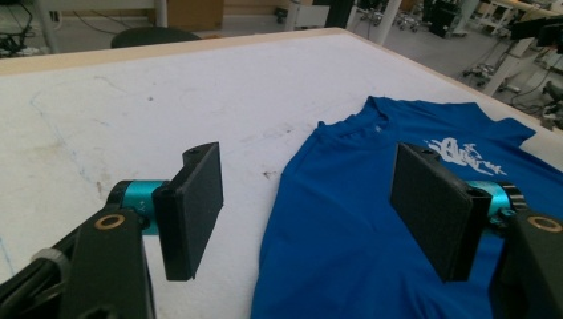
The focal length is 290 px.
**How far does the camera sit from pixel (324, 170)?**
271 millimeters

**Which is more close to camera, pixel (189, 120) or pixel (283, 204)?**
pixel (283, 204)

**Please report the distance between the lens and the shirt at (359, 226).**
229 millimeters

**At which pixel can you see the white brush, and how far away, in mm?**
no white brush in this image

